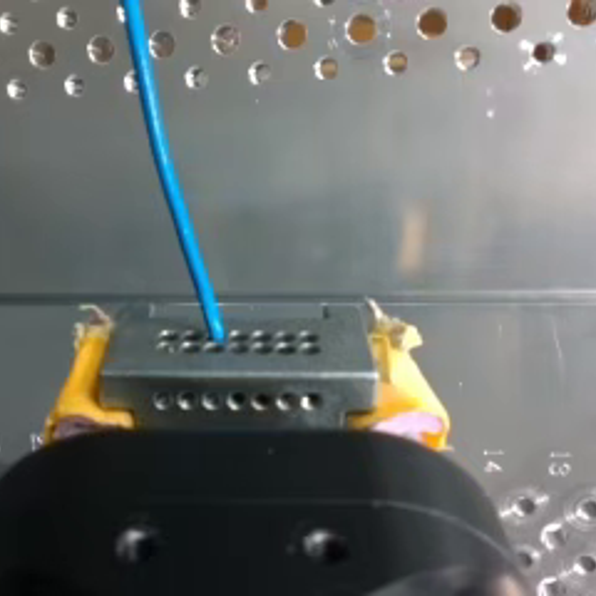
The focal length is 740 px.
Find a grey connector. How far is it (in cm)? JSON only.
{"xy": [234, 356], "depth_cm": 12.3}
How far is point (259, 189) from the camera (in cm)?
23.5
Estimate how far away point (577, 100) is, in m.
0.208
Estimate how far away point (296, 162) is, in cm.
23.0
